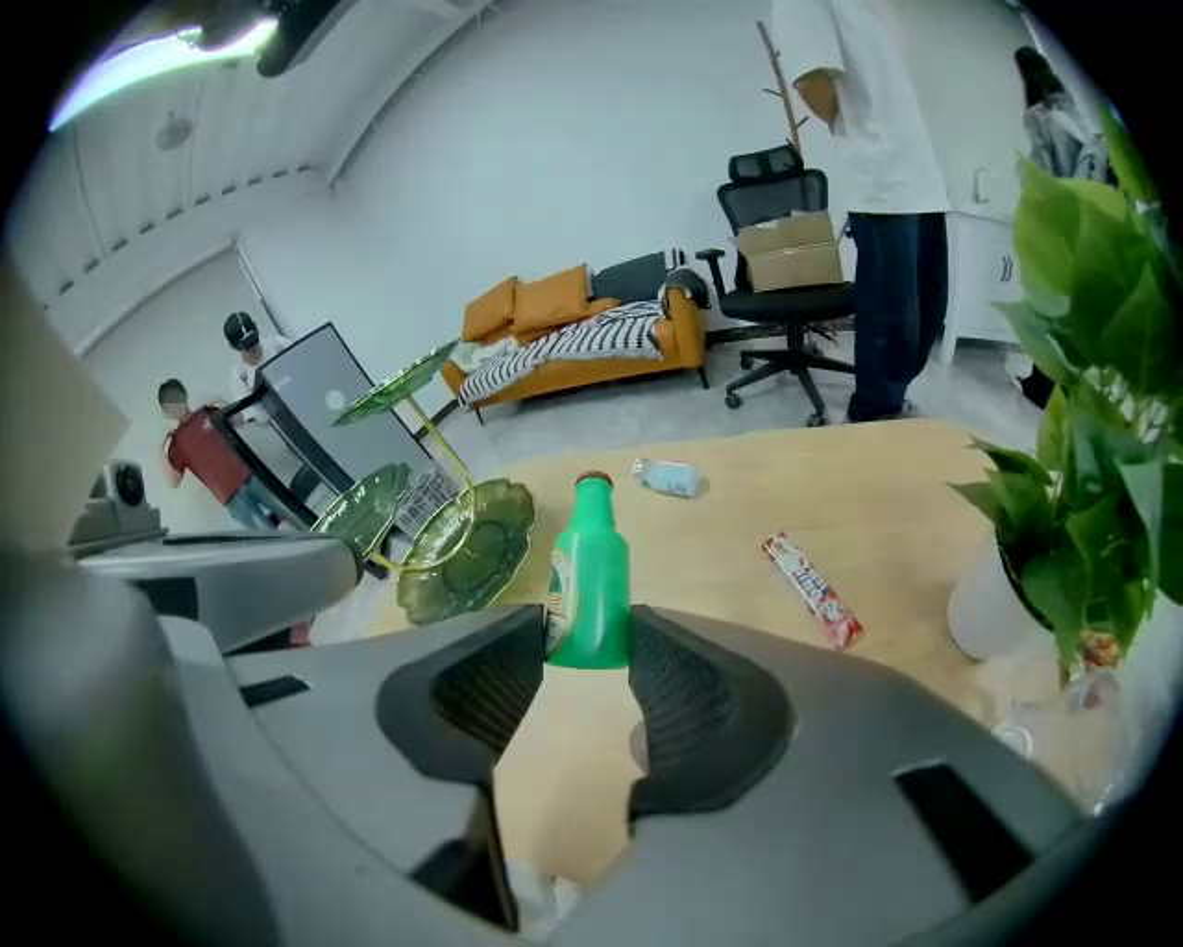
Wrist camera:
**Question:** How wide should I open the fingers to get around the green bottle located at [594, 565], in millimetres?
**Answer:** 33

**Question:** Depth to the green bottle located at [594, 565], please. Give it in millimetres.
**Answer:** 110

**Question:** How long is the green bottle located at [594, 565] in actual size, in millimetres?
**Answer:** 85

